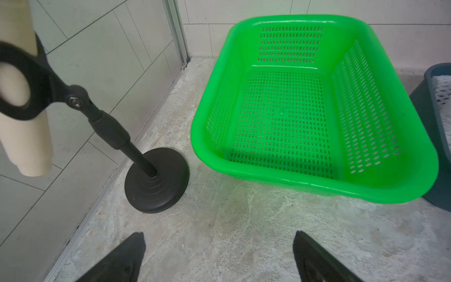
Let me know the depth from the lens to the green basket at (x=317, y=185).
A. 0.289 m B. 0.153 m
B
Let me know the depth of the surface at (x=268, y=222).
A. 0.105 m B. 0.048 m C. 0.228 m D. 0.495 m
C
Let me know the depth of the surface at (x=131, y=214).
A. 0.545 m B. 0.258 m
B
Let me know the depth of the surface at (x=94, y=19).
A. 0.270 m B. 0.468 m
A
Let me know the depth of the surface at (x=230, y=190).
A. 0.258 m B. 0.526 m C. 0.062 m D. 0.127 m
A
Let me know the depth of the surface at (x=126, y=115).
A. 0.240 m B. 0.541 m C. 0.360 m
C
